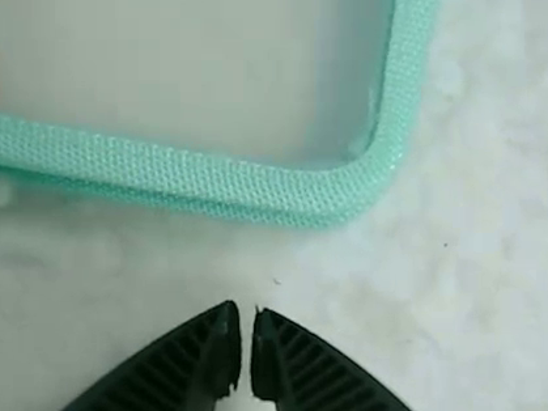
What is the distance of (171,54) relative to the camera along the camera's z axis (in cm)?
18.3

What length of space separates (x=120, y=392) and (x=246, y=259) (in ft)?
0.256

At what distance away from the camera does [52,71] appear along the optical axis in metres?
0.178

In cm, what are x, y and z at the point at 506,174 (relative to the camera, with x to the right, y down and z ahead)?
(7.4, -1.0, 18.7)

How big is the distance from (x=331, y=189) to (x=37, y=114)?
8.9 cm

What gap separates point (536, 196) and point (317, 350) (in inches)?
4.23

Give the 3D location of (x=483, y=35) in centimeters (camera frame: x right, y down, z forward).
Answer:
(6.7, -5.4, 19.3)

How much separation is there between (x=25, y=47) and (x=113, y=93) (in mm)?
29

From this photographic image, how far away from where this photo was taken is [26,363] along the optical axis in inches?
6.53

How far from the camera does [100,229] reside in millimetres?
172

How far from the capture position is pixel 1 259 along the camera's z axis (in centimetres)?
16.9

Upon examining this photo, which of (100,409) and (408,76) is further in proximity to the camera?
(408,76)

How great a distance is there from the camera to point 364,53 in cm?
18.8

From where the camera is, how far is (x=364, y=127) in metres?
0.183

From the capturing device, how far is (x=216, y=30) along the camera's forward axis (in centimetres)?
18.5

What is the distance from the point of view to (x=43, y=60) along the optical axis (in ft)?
0.586

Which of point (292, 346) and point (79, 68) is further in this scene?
point (79, 68)

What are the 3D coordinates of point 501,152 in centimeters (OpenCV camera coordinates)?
(7.2, -1.7, 18.8)

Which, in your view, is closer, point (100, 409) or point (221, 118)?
point (100, 409)

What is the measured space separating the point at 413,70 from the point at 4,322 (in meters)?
0.137

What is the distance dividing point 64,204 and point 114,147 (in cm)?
3.0
